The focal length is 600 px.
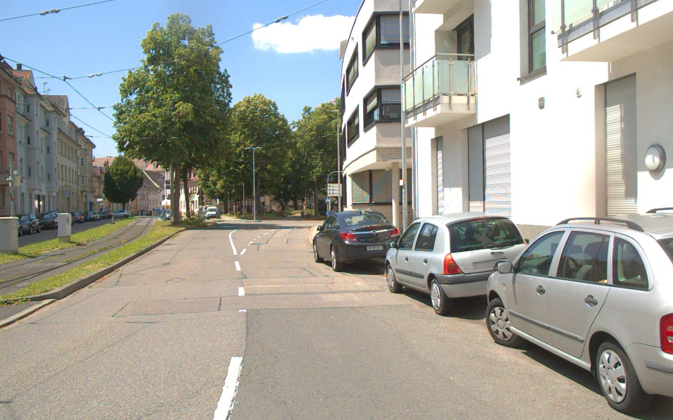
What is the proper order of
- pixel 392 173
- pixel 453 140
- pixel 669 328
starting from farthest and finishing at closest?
pixel 392 173, pixel 453 140, pixel 669 328

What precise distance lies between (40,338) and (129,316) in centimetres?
149

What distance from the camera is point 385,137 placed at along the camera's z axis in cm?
2589

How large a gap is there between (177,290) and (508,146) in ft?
26.5

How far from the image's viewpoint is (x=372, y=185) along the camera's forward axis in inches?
1258

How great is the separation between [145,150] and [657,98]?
148ft

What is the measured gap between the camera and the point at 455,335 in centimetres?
759

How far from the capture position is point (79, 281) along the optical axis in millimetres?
13564

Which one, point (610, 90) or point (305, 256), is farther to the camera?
point (305, 256)

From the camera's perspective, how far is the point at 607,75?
33.2 feet

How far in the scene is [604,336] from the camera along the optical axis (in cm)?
499

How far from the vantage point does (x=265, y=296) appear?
445 inches

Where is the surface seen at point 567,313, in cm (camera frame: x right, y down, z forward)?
(209, 89, 541)

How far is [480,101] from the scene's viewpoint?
15132mm

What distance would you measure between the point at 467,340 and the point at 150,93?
50.7 metres

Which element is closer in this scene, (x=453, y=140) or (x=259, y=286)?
(x=259, y=286)

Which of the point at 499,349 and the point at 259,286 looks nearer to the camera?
the point at 499,349

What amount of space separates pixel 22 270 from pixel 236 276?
24.4 feet

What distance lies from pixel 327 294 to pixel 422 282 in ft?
7.71

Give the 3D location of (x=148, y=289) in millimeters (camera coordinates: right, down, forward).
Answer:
(-3952, 1587, 12730)

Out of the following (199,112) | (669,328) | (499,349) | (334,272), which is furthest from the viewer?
(199,112)

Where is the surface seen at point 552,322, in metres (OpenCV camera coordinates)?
(2.07, 1.03, 5.73)

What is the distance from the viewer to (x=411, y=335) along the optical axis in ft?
25.2
